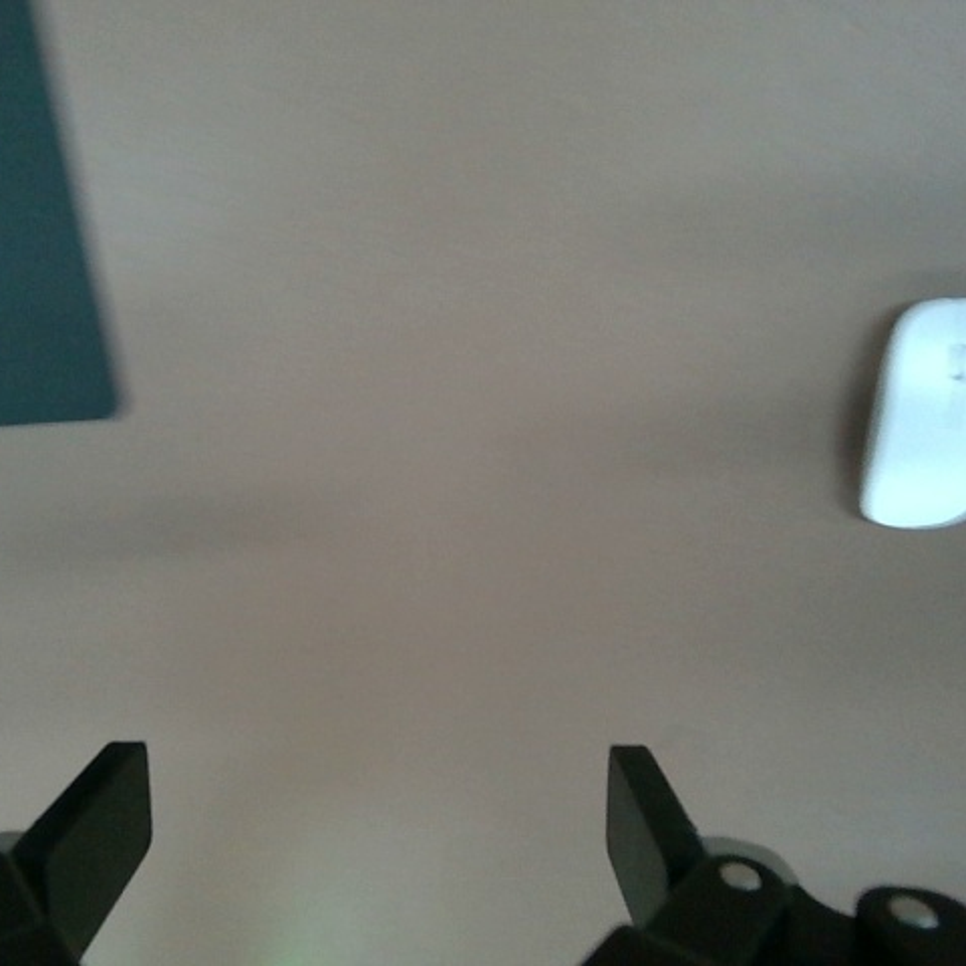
[request] To line the hand up with the mouse at 942,413, how far left or right, and how far up or down?
[reply] 0.241 m to the right; 0.081 m up
[request] Tell me whether the jaws would still fall short of the mouse at 942,413 once pushed 0.083 m along their axis. Answer yes or no.
[reply] Yes
